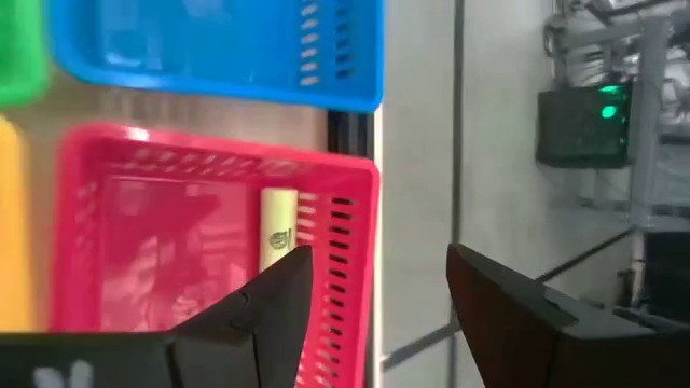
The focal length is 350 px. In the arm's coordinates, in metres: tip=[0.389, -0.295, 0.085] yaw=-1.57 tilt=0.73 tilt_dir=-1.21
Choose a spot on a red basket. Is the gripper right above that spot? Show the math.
Red basket: at (141, 227)
Going straight down, the gripper lands at: (257, 217)
Offset right in the image ≈ -0.050 m
Offset up in the image ≈ 0.000 m
Image right, in the arm's axes = (cos(yaw), sin(yaw)) = (cos(-1.57), sin(-1.57)) = (0.001, -1.000)
Image up, in the arm's axes = (-sin(yaw), cos(yaw)) = (1.000, 0.001)
Move = offset right × image right + offset up × image up = -0.050 × (0.001, -1.000) + 0.000 × (1.000, 0.001) = (0.000, 0.050) m
Goal = tip + move = (0.389, -0.295) + (0.000, 0.050) = (0.389, -0.245) m
Length of the move = √(0.000² + 0.050²) = 0.050 m
Lined up (within 0.02 m)? 0.050 ≥ 0.02, so no
